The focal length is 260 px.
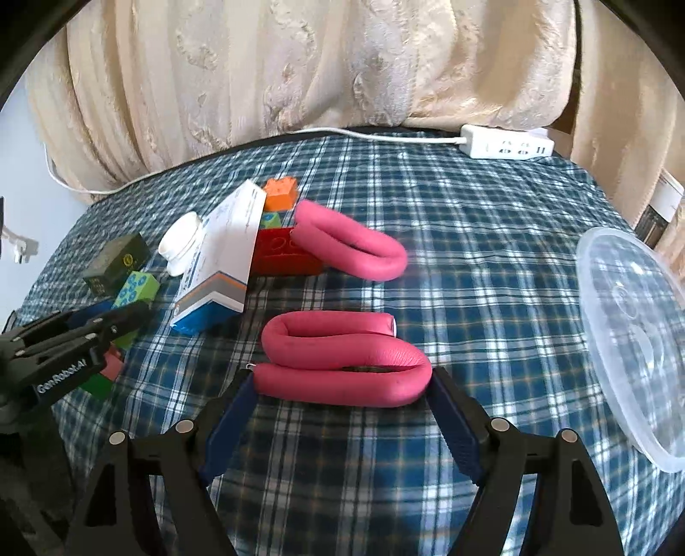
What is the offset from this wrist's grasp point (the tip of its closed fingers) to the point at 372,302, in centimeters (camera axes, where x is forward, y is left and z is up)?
(3.6, -1.7, 3.5)

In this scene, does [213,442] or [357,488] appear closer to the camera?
[213,442]

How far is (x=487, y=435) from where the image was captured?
0.064 metres

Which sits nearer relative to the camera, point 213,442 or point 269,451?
point 213,442

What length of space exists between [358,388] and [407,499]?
63 millimetres

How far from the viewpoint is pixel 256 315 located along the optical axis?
0.167m

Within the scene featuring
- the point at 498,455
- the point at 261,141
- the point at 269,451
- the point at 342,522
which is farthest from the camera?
the point at 261,141

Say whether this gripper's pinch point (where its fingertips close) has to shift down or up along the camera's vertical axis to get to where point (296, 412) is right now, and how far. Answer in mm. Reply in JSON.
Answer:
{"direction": "down", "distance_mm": 21}

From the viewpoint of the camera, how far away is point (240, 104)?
1.120 feet

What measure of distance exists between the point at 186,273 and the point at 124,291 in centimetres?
6.2

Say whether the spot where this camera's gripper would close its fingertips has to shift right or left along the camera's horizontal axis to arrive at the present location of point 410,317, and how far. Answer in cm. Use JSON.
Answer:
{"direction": "right", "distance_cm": 3.9}

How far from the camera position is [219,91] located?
0.315 m

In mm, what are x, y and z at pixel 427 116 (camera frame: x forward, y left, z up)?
(326, -131, 289)

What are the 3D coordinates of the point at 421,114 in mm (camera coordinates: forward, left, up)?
(327, -122, 292)

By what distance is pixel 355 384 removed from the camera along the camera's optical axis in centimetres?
10.1

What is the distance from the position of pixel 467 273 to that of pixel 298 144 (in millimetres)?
344

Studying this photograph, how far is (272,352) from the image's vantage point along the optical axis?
11.2cm

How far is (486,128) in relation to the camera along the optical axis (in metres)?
0.272

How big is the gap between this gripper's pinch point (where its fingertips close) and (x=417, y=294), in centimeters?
7.1

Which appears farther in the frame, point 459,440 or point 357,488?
point 357,488

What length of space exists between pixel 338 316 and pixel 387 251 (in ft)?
0.192

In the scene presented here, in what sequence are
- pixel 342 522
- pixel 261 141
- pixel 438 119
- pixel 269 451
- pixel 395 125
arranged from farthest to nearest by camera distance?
pixel 261 141
pixel 395 125
pixel 438 119
pixel 269 451
pixel 342 522

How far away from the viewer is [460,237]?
0.196 metres

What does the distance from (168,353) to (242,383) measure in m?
0.103

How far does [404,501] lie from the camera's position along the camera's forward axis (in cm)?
9.4

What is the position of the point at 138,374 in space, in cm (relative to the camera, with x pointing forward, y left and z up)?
(14.4, 15.0, -5.4)

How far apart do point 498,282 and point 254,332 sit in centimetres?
16.8
